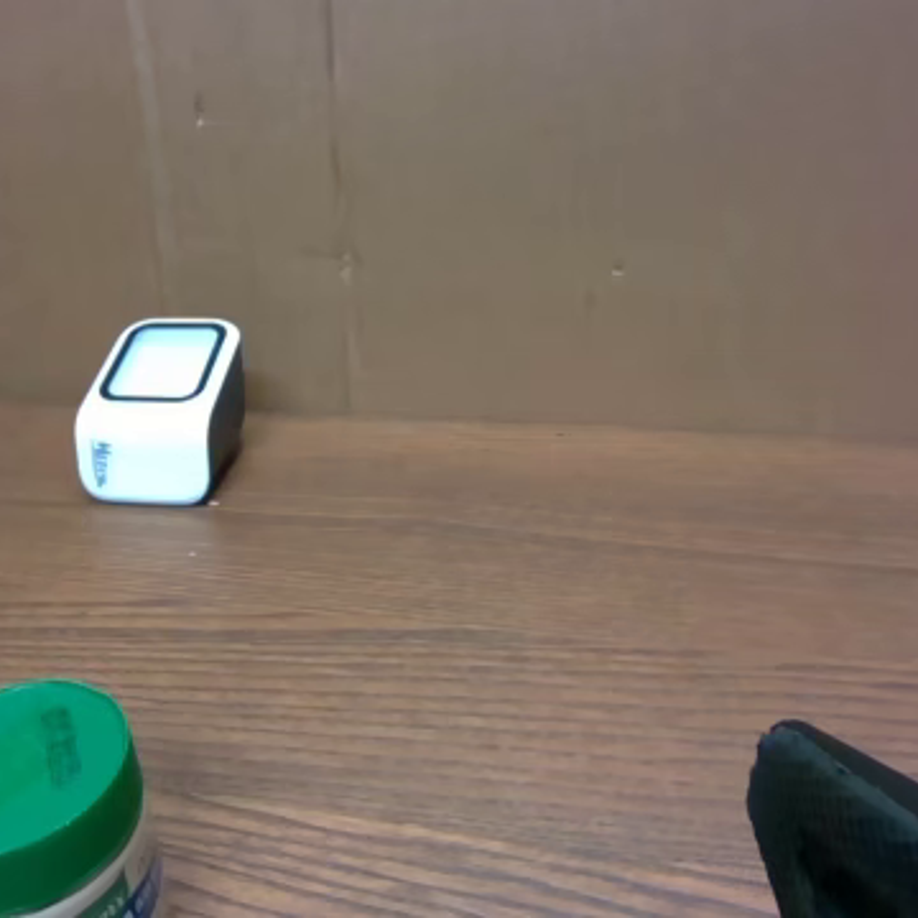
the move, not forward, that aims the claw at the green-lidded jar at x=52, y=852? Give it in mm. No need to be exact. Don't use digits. left by eighty millimetres, then down by one hundred eleven millimetres
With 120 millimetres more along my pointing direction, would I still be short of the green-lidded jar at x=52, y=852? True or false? false
